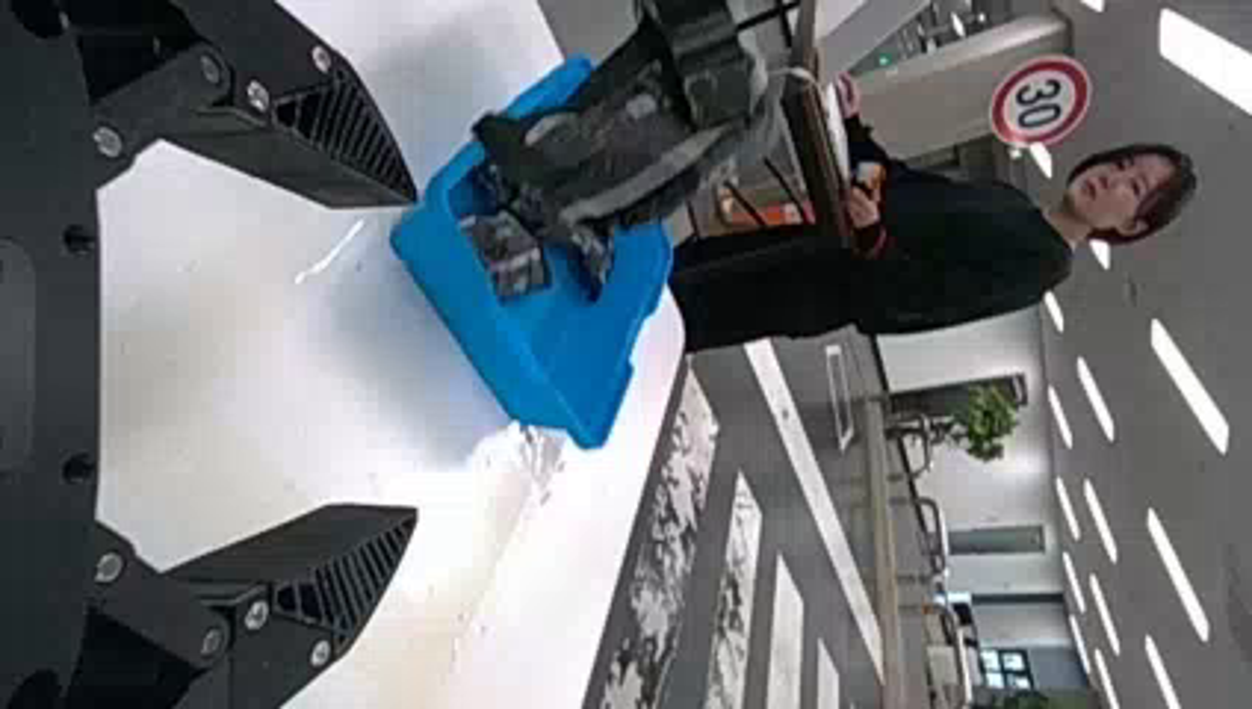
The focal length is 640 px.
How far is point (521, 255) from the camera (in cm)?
50.2
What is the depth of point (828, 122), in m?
1.28
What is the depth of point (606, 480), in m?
0.65
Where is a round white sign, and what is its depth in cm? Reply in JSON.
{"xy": [1043, 98], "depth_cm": 309.5}
